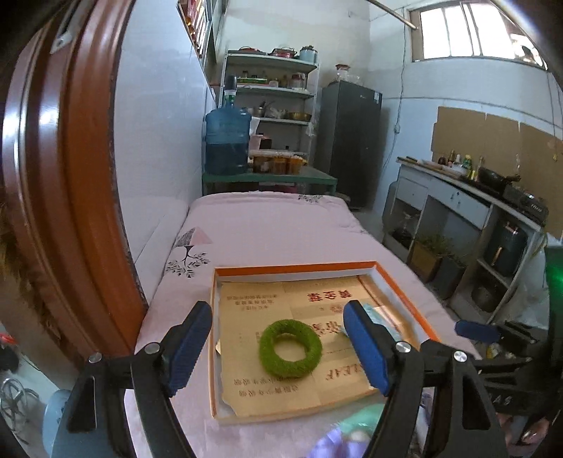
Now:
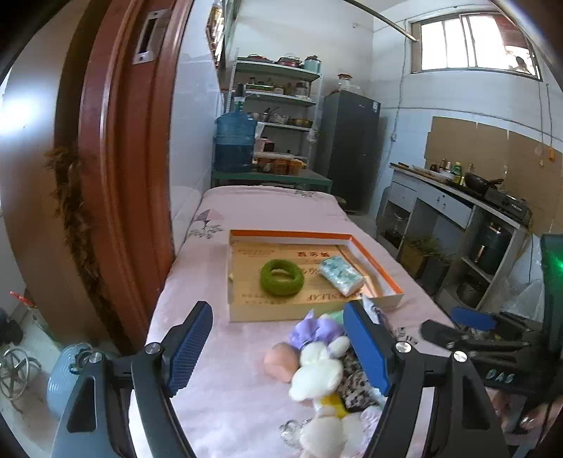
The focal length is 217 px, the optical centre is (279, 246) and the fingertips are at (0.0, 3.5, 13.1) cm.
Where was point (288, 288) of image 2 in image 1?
[299, 367]
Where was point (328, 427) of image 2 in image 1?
out of view
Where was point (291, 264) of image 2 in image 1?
[302, 324]
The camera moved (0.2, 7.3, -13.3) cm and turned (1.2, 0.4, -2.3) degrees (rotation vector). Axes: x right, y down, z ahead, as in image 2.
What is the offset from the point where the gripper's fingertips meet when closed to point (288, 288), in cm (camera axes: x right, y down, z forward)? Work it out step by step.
Same point in image 1: (299, 367)
Lens distortion: too large to triangulate
Depth by eye ≈ 33.7 cm
Right of the camera = (x − centre x) × depth / focal length = (288 − 279) × 33.7 / 217 = 1.4 cm
Down from the camera = (y − centre y) × depth / focal length = (288 − 246) × 33.7 / 217 = 6.5 cm
From the fingertips = (right, down, depth) − fingertips = (1.4, 6.5, 33.7) − (0.0, 3.5, 13.1) = (1.4, 3.0, 20.6) cm
Between the fingers? no
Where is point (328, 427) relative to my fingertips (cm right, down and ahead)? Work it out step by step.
Same point in image 1: out of view, so can't triangulate
Depth by eye ≈ 13.2 cm
Right of the camera ≈ 4.1 cm
Down from the camera ≈ 15.4 cm
From the fingertips = (right, down, depth) − fingertips = (4.1, 15.4, 13.2) − (0.0, 3.5, 13.1) = (4.1, 11.9, 0.1) cm
Between the fingers? no
